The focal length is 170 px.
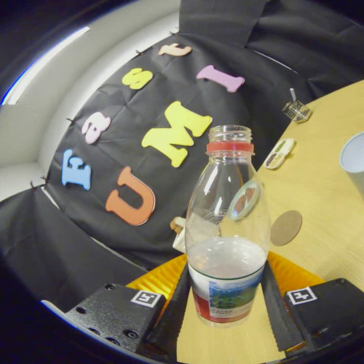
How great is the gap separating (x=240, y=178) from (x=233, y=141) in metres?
0.026

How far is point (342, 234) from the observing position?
0.156m

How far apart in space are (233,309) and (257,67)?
128.5 centimetres

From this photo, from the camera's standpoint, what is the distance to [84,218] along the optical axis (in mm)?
976

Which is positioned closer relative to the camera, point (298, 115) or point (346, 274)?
point (346, 274)

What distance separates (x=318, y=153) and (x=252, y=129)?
485 millimetres

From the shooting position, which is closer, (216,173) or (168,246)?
(216,173)

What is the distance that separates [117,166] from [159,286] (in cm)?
97.6

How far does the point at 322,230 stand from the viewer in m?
0.205

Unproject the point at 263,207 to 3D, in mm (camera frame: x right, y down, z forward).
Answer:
(48, 18, 90)

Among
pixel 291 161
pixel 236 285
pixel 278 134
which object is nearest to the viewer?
pixel 236 285

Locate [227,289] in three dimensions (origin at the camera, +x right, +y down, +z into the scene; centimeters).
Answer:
(2.5, 8.1, 8.4)

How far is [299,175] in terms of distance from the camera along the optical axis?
1.288ft

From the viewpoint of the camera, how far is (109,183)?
3.208ft

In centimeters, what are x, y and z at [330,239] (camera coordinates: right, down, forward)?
(23.7, 11.2, 17.5)

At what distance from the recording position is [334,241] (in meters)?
0.164

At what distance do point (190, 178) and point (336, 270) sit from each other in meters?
0.770

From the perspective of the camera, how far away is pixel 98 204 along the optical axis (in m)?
0.995

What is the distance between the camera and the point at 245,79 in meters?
0.790

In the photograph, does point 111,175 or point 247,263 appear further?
point 111,175

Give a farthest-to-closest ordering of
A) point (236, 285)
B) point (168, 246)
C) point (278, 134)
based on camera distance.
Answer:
point (168, 246), point (278, 134), point (236, 285)

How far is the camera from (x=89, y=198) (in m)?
1.012

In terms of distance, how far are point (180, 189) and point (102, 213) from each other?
56.3 centimetres
